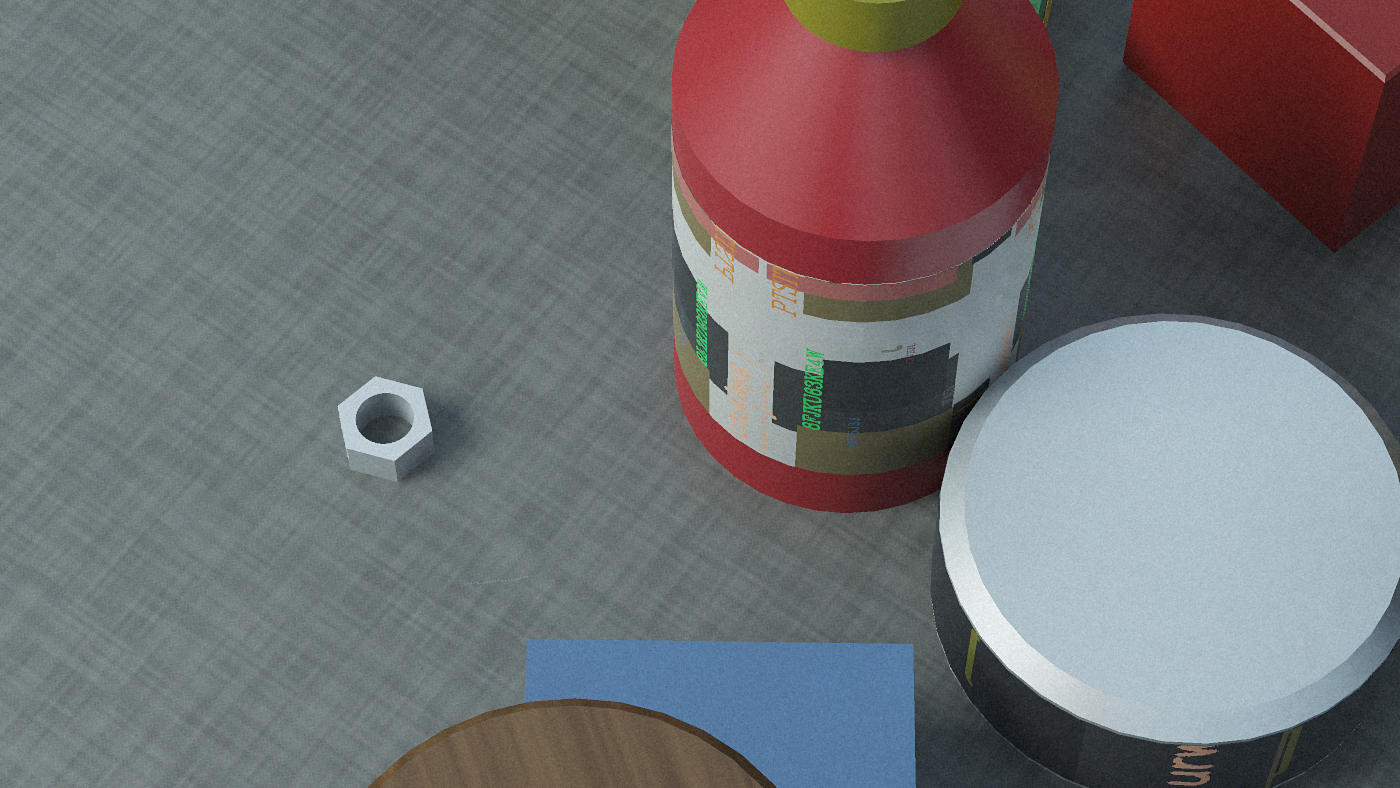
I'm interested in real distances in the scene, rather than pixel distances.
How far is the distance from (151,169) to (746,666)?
0.564 ft

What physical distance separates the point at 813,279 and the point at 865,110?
0.115 feet

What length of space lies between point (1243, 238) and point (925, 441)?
8.9cm

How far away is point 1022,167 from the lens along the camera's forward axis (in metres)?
0.580

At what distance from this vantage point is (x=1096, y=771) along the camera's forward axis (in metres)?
0.616

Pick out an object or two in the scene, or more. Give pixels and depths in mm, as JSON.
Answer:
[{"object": "can", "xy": [1170, 556], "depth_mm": 612}]

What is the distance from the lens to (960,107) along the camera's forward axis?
22.40 inches

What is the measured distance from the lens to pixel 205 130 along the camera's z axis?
698mm

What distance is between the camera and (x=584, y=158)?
2.279 ft

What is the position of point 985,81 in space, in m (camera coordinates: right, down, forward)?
(0.046, -0.050, 0.571)

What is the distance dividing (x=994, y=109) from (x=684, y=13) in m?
0.151

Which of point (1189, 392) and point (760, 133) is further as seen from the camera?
point (1189, 392)

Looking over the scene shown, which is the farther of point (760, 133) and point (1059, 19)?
point (1059, 19)

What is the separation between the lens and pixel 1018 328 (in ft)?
2.089

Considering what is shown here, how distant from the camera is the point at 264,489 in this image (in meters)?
0.658

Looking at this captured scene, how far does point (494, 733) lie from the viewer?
1.544 feet

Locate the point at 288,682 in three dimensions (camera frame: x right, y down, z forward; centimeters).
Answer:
(-7.4, 5.2, 63.8)

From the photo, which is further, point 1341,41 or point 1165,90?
point 1165,90
